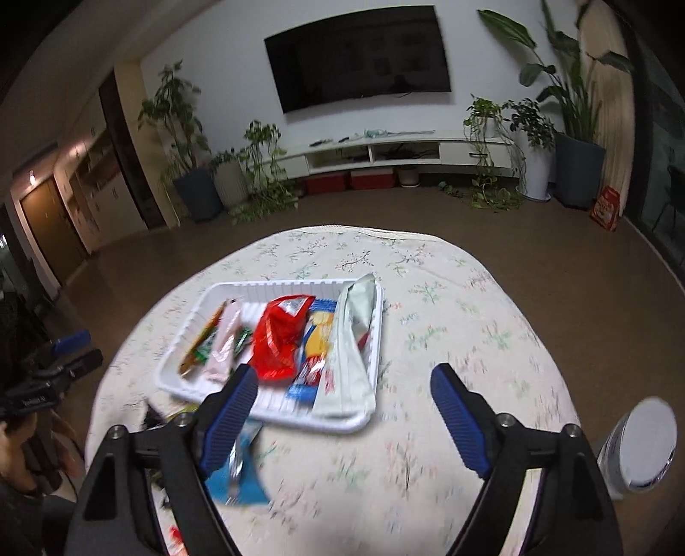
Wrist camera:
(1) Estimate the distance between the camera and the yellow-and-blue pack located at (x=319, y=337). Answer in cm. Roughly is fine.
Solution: Approximately 27 centimeters
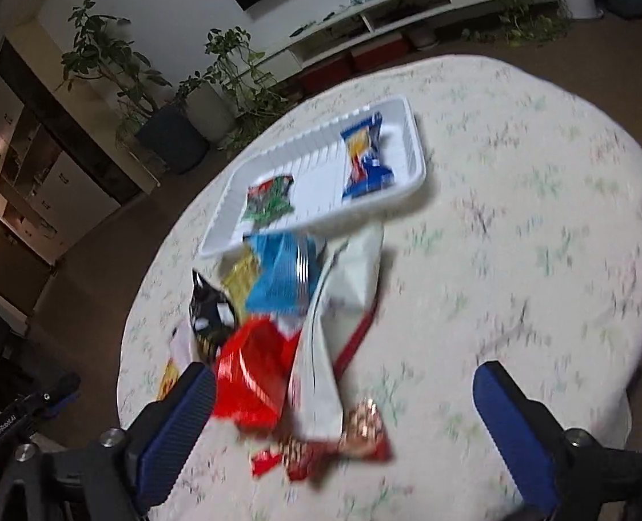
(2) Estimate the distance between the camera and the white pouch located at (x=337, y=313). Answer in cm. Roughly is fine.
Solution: Approximately 25 centimeters
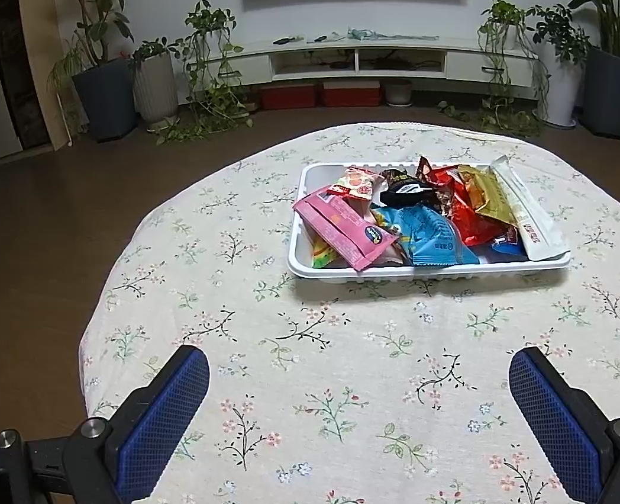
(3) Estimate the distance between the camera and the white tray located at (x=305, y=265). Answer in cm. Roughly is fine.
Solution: Approximately 33 centimeters
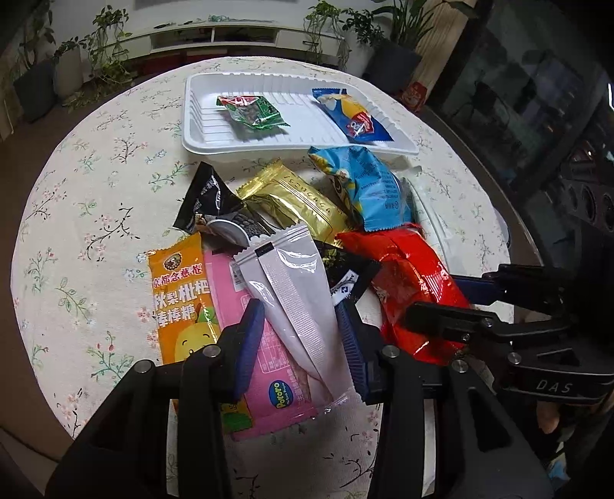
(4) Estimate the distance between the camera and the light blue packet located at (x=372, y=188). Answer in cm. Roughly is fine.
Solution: Approximately 17 centimeters
